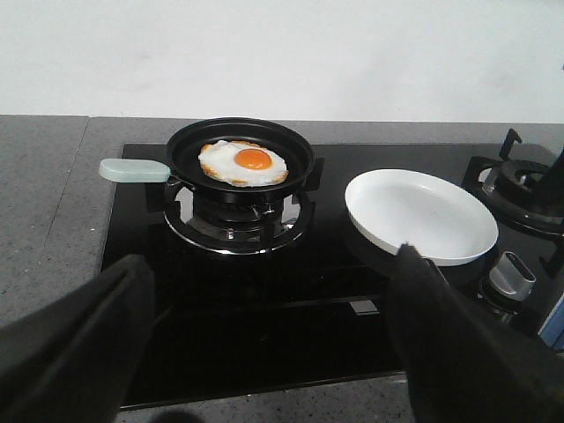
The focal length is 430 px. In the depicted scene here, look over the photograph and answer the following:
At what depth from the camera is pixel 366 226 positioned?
1.718ft

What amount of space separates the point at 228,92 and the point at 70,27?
0.245 meters

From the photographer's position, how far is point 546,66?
32.57 inches

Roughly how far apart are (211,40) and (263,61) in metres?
0.089

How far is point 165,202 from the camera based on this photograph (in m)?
0.484

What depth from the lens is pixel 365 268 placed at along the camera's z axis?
46.8 centimetres

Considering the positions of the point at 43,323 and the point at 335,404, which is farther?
the point at 335,404

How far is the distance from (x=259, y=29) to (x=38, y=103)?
1.180ft

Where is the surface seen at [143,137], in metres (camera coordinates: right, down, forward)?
(-0.213, -0.084, 0.662)

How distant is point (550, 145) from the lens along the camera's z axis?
81.1 cm

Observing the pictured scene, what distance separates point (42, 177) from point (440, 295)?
56.8 cm

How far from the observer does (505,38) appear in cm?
77.5

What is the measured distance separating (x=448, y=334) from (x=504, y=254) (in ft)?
1.362

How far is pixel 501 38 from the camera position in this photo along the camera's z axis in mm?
774

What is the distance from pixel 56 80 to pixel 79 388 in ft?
2.246

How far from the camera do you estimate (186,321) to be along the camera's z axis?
386 mm

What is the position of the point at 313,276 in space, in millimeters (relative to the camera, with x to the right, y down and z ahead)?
(32, 88, 449)

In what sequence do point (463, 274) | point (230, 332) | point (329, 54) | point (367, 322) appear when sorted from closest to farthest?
point (230, 332) → point (367, 322) → point (463, 274) → point (329, 54)

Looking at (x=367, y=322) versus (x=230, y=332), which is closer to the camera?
(x=230, y=332)

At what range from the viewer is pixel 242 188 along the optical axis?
0.429 meters

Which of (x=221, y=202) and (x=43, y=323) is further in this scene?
(x=221, y=202)

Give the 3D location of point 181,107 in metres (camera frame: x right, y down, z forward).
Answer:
(-0.169, -0.140, 0.722)

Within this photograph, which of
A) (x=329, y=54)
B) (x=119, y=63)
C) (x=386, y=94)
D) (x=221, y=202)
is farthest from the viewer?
(x=386, y=94)
